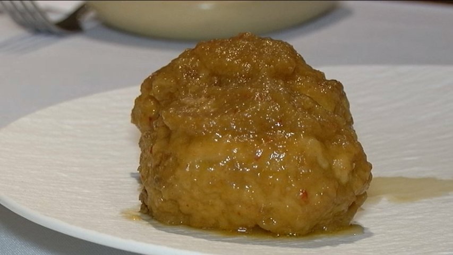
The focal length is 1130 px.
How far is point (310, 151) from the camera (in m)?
0.374
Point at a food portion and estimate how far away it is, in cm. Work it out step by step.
Pixel: (248, 142)
Edges: (134, 108), (369, 178)
Size in the image = √((369 - 134)² + (178 - 108)²) = 245 px
Actual size ≈ 8.3 cm
Distance from the camera = focal length · actual size / size in the image = 1130 · 8.3 / 245 = 38.3 cm
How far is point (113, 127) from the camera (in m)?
0.474
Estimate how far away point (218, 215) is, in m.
0.374
